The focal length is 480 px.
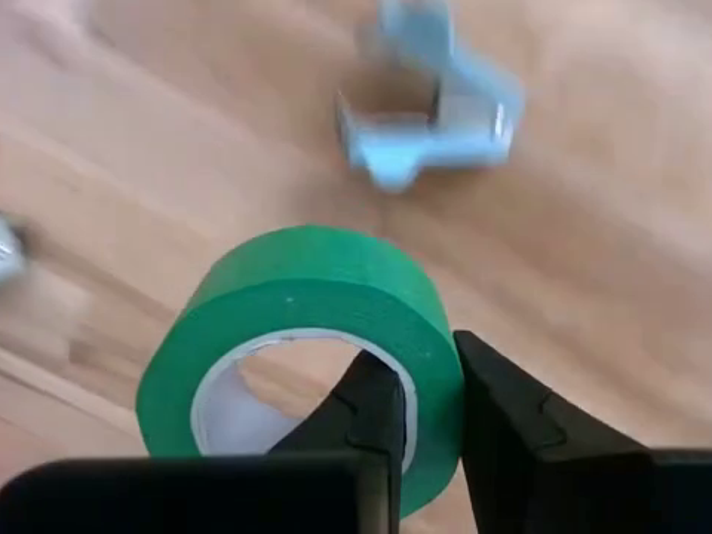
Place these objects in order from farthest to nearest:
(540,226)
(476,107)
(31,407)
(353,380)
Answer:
1. (31,407)
2. (540,226)
3. (476,107)
4. (353,380)

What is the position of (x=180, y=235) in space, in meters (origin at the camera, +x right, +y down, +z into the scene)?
(-0.068, -0.012, 0.188)

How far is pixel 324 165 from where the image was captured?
6.86 inches

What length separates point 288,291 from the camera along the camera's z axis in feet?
0.263

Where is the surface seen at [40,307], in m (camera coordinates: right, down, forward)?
(-0.130, 0.017, 0.204)

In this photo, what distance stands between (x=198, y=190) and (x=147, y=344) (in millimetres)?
71

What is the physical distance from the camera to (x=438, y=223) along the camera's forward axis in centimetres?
17.7

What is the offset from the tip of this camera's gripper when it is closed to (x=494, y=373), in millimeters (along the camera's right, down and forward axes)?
(7, 0, -28)

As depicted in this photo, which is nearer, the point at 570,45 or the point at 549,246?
the point at 570,45

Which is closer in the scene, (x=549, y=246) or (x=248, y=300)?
(x=248, y=300)

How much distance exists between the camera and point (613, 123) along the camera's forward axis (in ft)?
0.524

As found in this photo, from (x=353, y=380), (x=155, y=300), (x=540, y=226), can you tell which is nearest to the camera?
(x=353, y=380)

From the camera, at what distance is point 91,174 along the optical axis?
18.4 centimetres

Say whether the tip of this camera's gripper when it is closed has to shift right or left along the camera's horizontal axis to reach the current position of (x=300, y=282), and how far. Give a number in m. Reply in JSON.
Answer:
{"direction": "left", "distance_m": 0.026}

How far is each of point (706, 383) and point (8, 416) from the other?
0.303m

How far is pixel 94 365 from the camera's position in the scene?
0.210 meters

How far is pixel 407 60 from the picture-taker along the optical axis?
0.160 meters

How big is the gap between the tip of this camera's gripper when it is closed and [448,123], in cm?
7.8

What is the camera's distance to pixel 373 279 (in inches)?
3.24

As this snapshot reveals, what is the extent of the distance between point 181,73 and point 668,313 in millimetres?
202

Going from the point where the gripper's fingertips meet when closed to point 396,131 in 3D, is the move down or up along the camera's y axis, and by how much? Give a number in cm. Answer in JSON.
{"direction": "up", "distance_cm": 6.1}

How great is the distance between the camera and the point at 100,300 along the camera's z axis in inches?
7.88

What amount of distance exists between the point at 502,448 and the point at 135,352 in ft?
0.589

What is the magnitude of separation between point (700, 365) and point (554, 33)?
0.466 ft

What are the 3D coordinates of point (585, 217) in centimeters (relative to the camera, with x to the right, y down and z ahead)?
(8.4, -1.8, 17.1)

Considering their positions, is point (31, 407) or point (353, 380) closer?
point (353, 380)

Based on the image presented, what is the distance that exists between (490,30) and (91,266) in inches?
6.85
